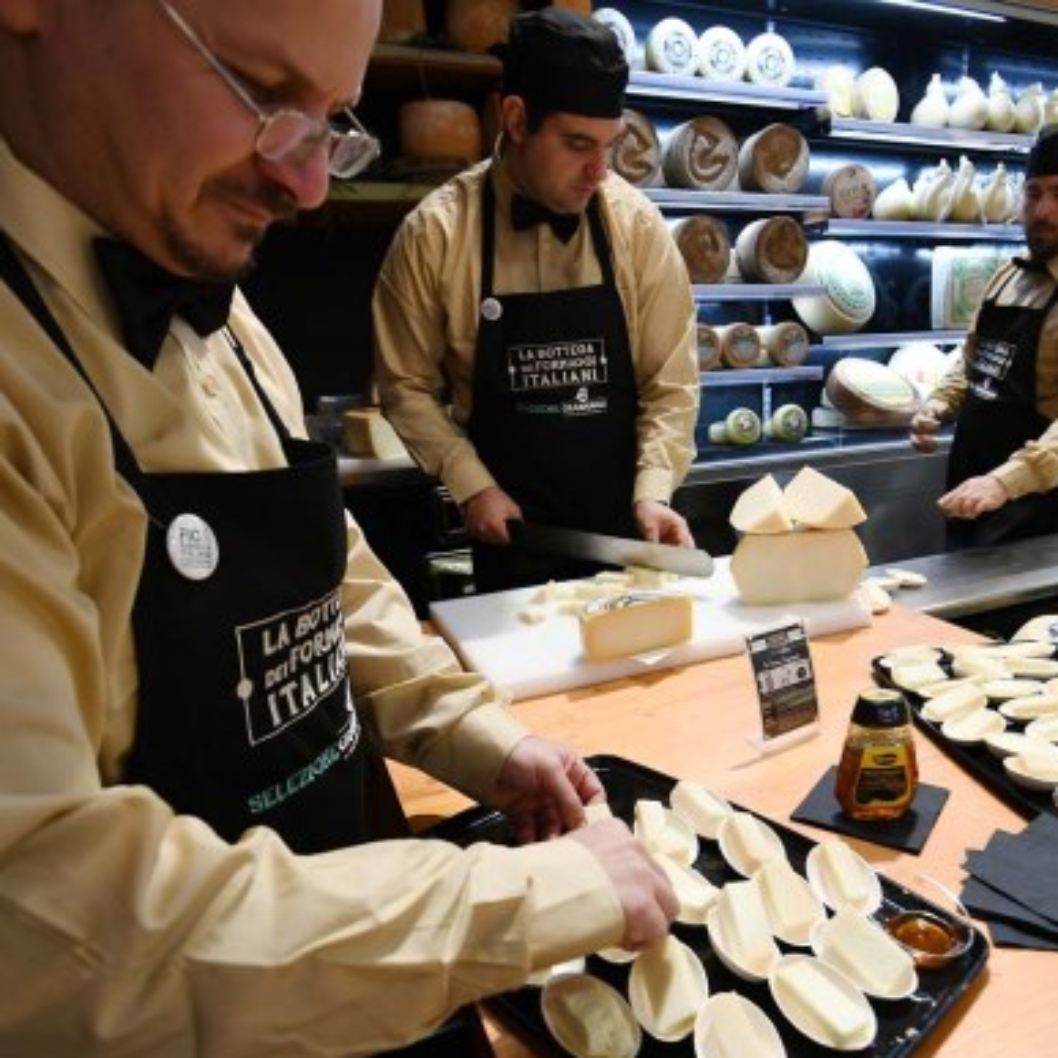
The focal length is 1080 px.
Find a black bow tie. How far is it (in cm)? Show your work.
Position in the image: (157, 299)
Edges: (94, 258), (220, 329)
Apparent size = √((220 - 94)² + (329 - 258)²) = 145 px
Physical size ≈ 9.9 cm
Depth = focal length · physical size / apparent size = 1080 · 9.9 / 145 = 73.7 cm
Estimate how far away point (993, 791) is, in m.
1.055
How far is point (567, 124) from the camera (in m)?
1.665
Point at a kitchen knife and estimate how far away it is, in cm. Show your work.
Position in the image: (608, 550)
Edges: (507, 531), (712, 567)
Apparent size = √((712 - 507)² + (567 - 531)²) = 208 px
Physical size ≈ 31.4 cm
Depth = focal length · physical size / apparent size = 1080 · 31.4 / 208 = 163.0 cm
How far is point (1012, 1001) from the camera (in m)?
0.808
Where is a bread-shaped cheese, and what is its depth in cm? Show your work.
Position in the image: (799, 567)
Edges: (734, 572), (867, 561)
Apparent size = √((867 - 734)² + (572 - 561)²) = 133 px
Physical size ≈ 18.3 cm
Depth = focal length · physical size / apparent size = 1080 · 18.3 / 133 = 148.6 cm
